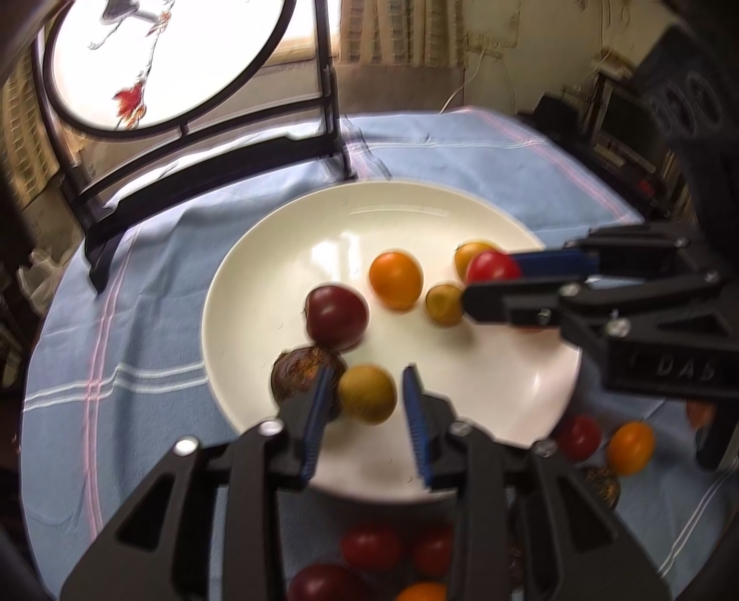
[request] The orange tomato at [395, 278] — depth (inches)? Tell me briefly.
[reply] About 7.0 inches.
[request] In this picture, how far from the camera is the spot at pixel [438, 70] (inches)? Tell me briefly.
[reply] Estimated at 30.0 inches.
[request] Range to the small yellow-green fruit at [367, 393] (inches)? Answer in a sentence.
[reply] The small yellow-green fruit at [367, 393] sits about 4.2 inches away.
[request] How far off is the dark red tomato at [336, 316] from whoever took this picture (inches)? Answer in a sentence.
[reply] The camera is 6.1 inches from the dark red tomato at [336, 316].
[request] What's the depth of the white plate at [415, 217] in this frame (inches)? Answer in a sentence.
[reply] The depth is 9.8 inches.
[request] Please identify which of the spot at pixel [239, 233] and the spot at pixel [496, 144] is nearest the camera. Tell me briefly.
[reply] the spot at pixel [239, 233]
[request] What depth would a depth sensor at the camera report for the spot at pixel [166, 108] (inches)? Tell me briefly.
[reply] Around 7.6 inches.
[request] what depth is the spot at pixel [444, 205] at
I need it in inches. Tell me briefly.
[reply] Roughly 9.6 inches from the viewpoint.
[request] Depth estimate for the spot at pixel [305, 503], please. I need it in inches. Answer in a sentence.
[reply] The camera is 4.9 inches from the spot at pixel [305, 503].
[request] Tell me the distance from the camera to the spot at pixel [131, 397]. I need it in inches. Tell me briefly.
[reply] Somewhere near 5.9 inches.
